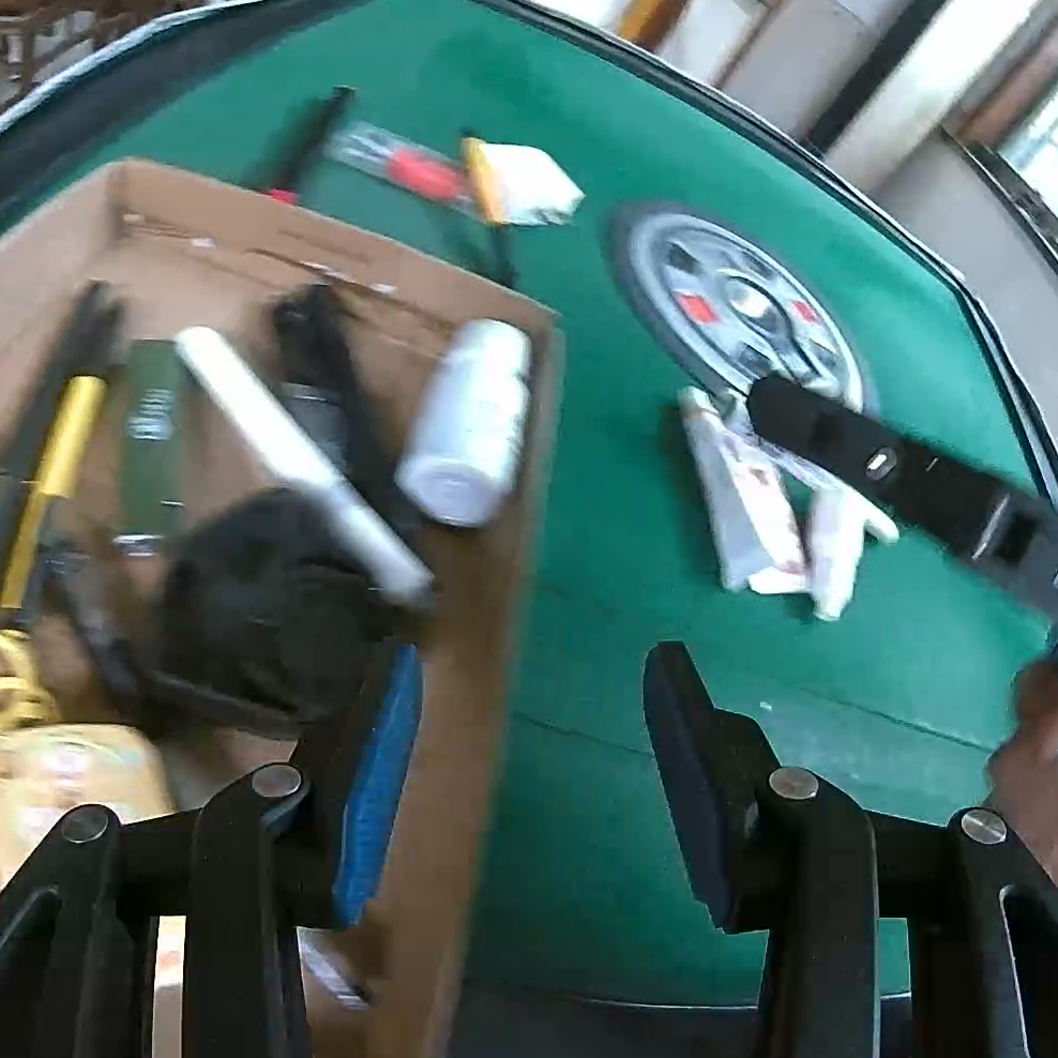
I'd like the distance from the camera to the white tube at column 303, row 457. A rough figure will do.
0.19m
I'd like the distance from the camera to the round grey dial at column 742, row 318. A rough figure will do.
0.39m
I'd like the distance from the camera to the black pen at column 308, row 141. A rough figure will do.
0.30m
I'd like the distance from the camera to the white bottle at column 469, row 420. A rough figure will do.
0.21m
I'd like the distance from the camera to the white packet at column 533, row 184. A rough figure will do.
0.34m
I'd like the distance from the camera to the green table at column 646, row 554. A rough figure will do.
0.26m
